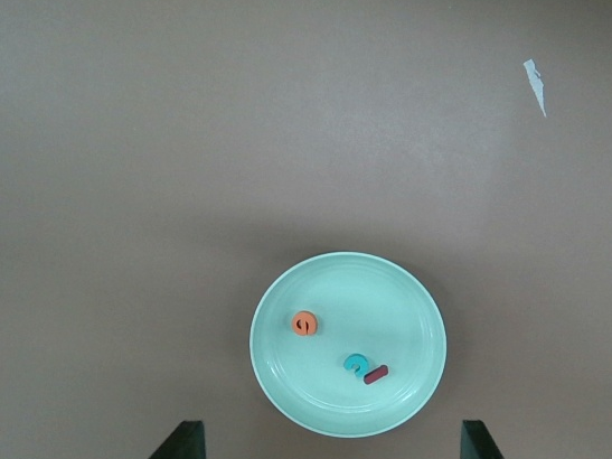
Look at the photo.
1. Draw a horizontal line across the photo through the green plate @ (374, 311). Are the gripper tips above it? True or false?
False
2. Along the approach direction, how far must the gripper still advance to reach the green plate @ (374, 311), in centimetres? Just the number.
28.4
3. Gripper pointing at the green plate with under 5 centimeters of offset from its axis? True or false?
True
